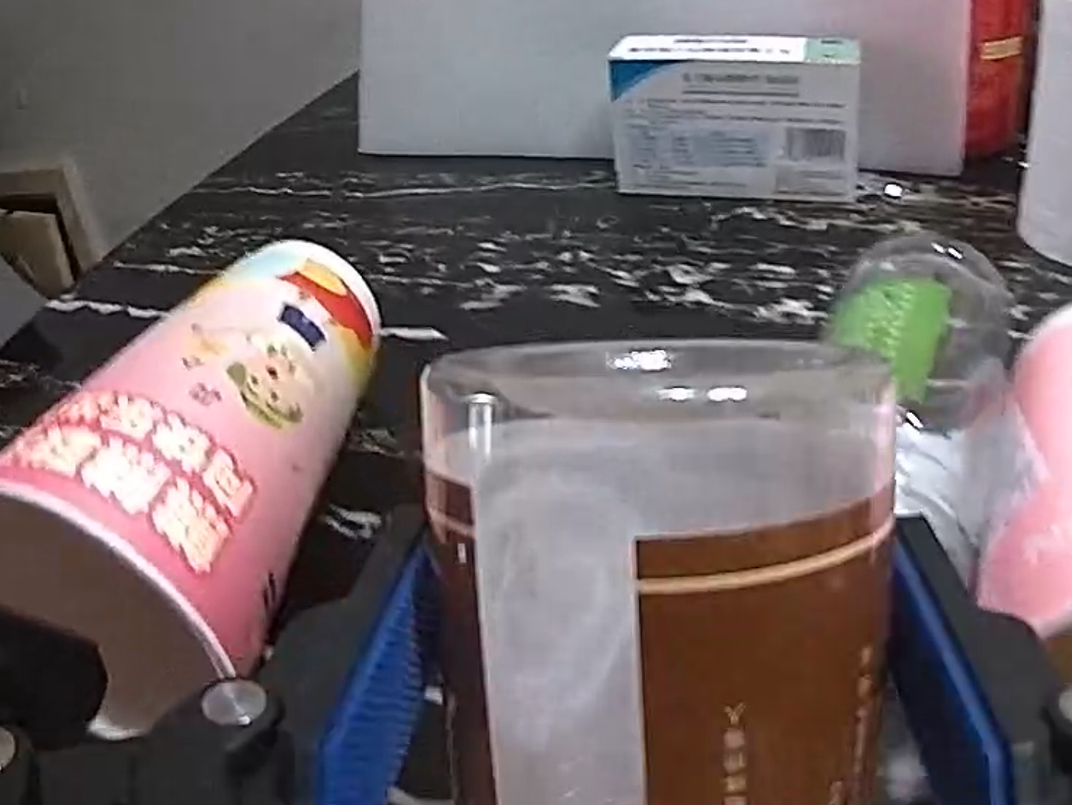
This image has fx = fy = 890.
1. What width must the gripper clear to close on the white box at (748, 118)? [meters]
0.078 m
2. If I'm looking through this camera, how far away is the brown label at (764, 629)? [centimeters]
8.9 cm from the camera.
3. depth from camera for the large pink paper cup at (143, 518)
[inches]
The depth is 6.2 in.
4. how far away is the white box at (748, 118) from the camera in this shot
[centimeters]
That's 41.7 cm.
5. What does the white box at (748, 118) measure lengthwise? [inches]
4.6 in, roughly.
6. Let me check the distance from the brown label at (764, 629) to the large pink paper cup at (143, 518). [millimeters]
It's about 137 mm.
